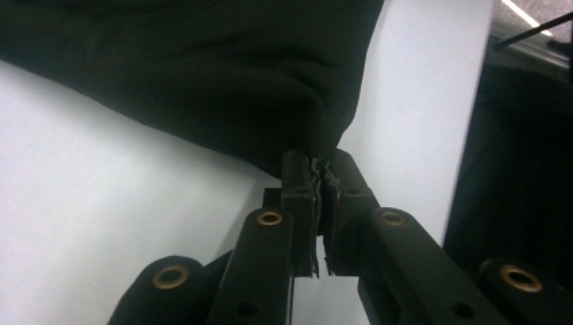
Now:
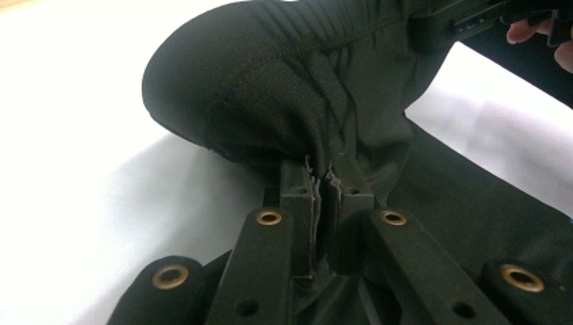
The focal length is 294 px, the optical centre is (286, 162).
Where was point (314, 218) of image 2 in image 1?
on the gripper
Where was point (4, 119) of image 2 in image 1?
out of view
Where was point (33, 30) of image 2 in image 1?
out of view
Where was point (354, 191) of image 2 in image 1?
on the gripper
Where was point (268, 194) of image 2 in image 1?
on the gripper
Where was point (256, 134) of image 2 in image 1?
moved
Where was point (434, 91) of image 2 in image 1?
out of view
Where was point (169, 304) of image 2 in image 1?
on the gripper
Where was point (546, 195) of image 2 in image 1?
out of view
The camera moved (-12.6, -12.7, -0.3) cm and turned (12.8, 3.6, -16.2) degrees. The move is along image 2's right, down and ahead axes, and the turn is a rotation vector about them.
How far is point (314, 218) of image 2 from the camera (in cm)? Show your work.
In image 1: it moves with the camera, so can't triangulate
Depth ≈ 8.3 cm
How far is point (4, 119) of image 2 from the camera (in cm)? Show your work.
In image 1: out of view, so can't triangulate
Depth ≈ 16.7 cm
